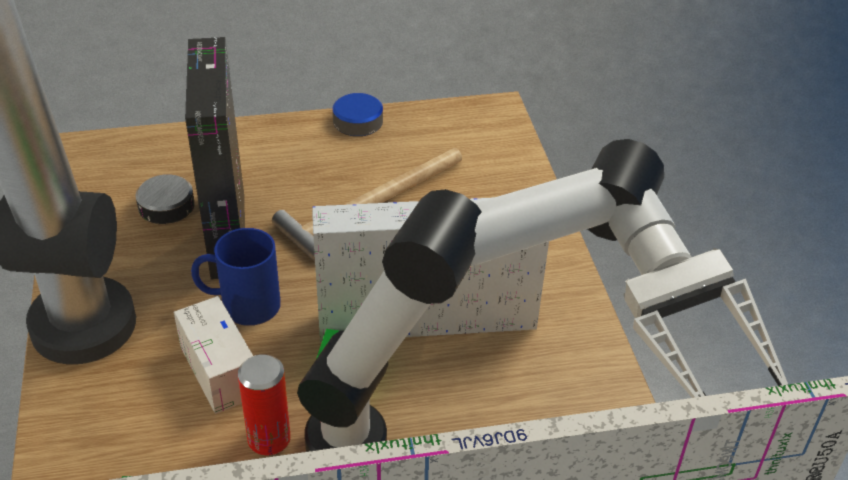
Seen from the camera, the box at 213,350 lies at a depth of 1.33 m.
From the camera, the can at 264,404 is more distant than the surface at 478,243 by 0.21 m.
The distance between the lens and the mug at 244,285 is 1.40 m.
